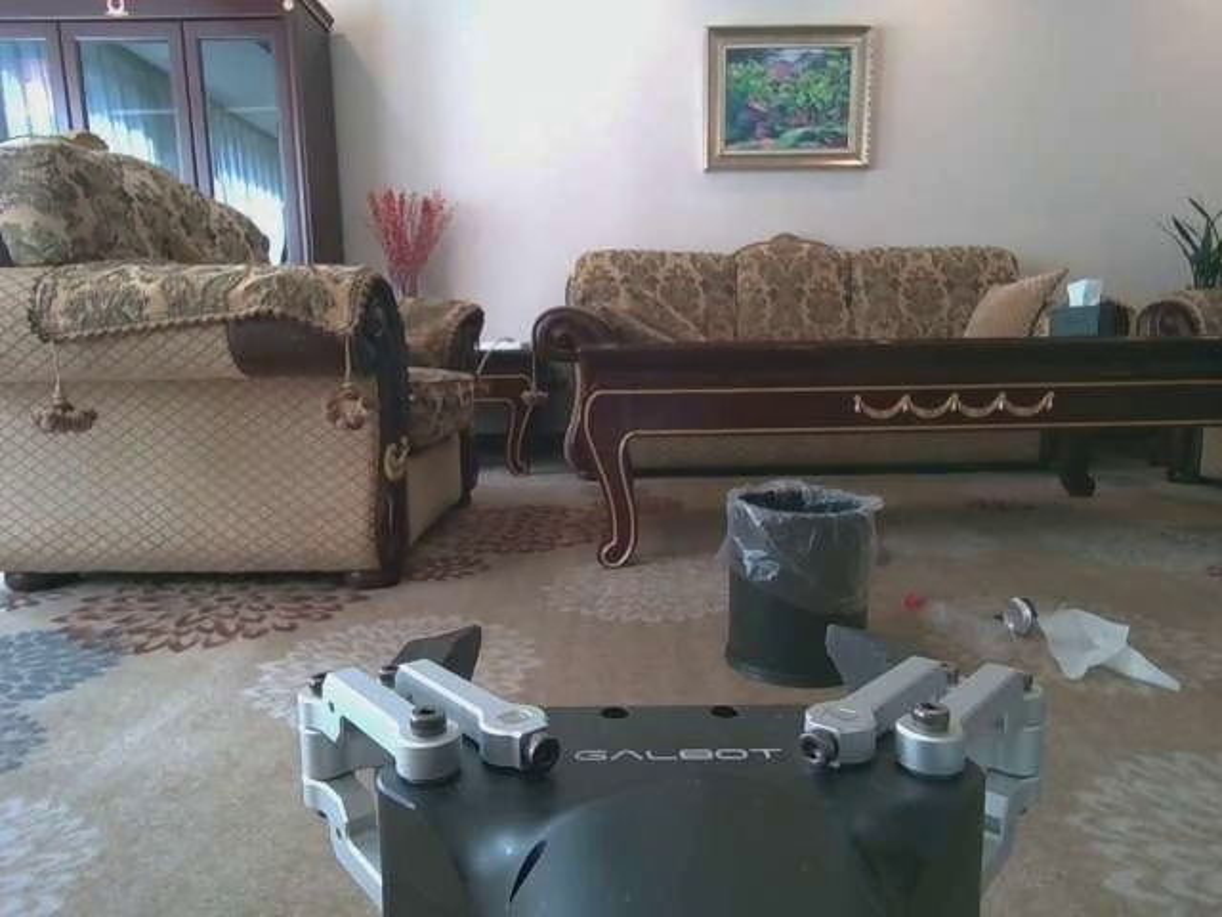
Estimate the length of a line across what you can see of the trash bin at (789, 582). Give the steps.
Physical span ≈ 20.9 cm
Edge pixels: (729, 575), (868, 593)
Span in the image = √((868 - 729)² + (593 - 575)²) = 140 px
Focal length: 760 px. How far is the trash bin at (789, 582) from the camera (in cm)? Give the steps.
Distance = focal length × physical span / span in the image = 760 × 20.9 / 140 = 113.5 cm
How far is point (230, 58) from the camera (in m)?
3.188
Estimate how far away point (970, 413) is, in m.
1.687
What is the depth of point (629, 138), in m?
3.597
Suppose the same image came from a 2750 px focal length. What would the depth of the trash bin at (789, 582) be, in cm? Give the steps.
Distance = focal length × physical span / span in the image = 2750 × 20.9 / 140 = 410.5 cm
